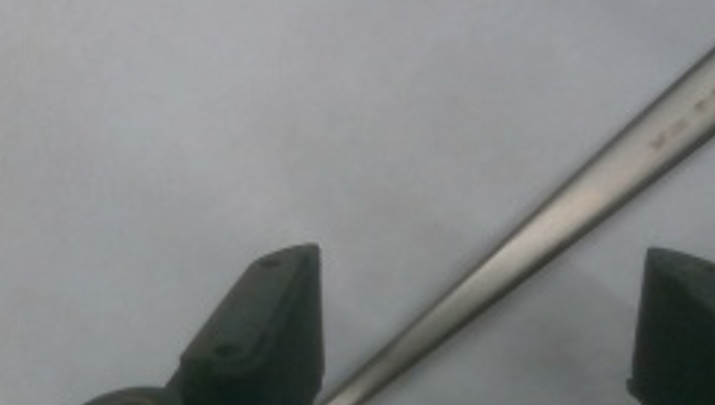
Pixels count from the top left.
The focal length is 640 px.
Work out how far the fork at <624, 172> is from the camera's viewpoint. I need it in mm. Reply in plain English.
I'd estimate 124mm.
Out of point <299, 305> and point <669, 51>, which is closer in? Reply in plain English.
Point <299, 305> is closer.
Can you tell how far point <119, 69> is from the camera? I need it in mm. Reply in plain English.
Maybe 140mm.
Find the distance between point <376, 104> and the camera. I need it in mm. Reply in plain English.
Estimated at 132mm.
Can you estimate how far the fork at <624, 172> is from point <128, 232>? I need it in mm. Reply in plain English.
Approximately 102mm.
